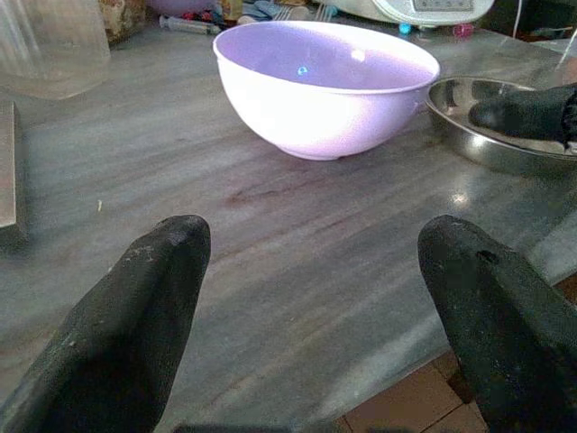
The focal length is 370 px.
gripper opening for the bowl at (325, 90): 109 mm.
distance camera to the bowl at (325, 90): 174 mm.
